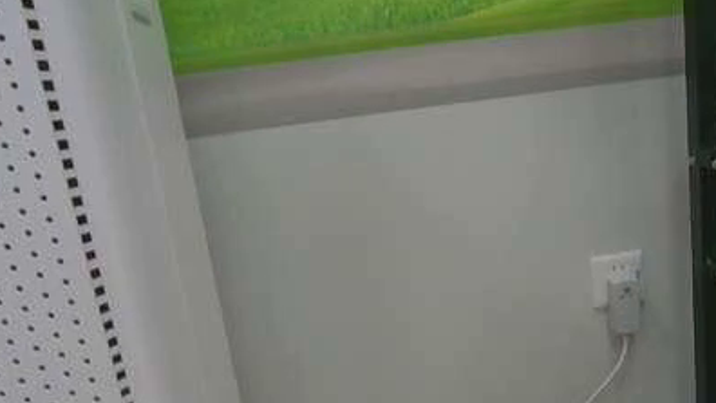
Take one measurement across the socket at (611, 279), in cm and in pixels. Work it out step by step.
Physical size ≈ 7.2 cm
Edges: (592, 279), (639, 279)
Size in pixels = 639 − 592 = 47 px
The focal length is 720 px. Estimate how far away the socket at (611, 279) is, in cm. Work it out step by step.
Distance = focal length × physical size / size in pixels = 720 × 7.2 / 47 = 110.3 cm
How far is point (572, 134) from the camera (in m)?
1.05
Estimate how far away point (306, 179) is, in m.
1.02
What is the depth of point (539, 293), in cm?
111.1
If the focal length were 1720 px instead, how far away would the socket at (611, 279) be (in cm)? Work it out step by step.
Distance = focal length × physical size / size in pixels = 1720 × 7.2 / 47 = 263.5 cm
